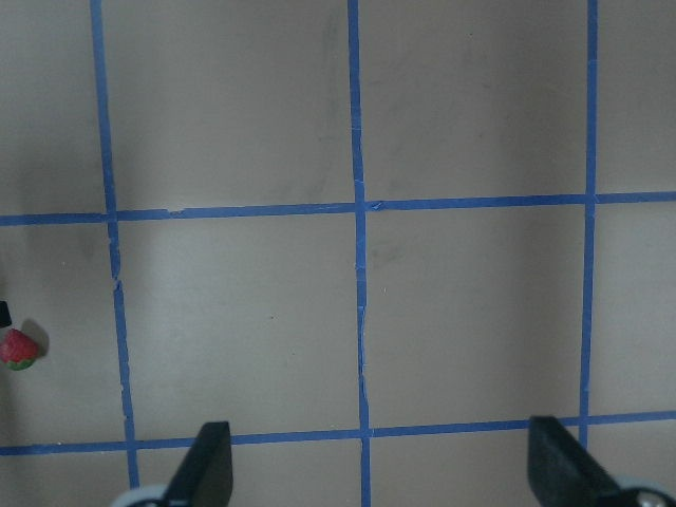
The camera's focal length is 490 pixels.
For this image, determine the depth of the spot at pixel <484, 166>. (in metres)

about 0.489 metres

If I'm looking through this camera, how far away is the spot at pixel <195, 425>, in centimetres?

about 50.9 centimetres

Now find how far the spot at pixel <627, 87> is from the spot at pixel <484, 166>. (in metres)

about 0.162 metres

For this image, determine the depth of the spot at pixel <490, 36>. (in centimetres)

about 47.3 centimetres

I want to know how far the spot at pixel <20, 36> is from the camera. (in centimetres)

about 45.3 centimetres

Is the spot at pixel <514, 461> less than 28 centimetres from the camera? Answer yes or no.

no

